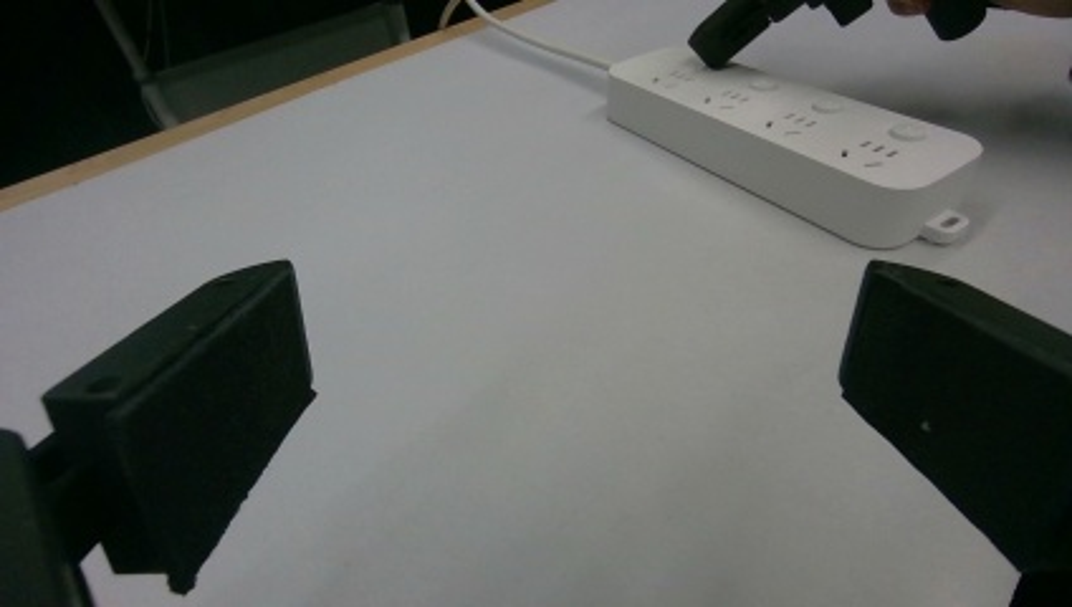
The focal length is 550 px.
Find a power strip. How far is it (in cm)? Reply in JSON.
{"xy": [797, 140], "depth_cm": 26.1}
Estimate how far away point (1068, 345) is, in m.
0.07
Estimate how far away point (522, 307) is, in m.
0.24
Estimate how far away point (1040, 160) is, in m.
0.28
